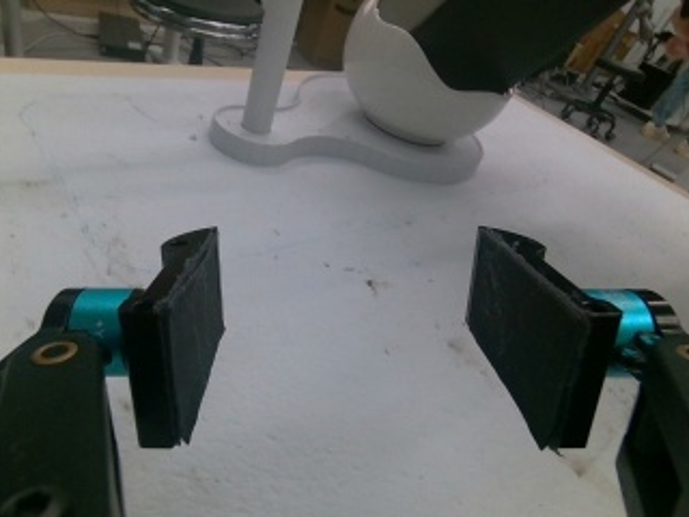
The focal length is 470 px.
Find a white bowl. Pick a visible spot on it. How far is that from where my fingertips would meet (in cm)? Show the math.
Where the fingertips would meet: at (345, 289), depth ≈ 11.4 cm
White bowl: at (431, 113), depth ≈ 33.8 cm
Forward = object depth − fingertip depth = 33.8 − 11.4 = 22.4 cm
Right of the fingertips ≈ 8.1 cm
Down from the fingertips ≈ -11.3 cm
Distance = √(forward² + right² + down²) = √(22.4² + 8.1² + (-11.3)²) = 26.4 cm
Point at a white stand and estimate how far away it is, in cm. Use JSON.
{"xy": [324, 128], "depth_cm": 34.6}
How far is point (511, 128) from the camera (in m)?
0.535
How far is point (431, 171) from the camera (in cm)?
35.3
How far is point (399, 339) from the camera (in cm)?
22.0
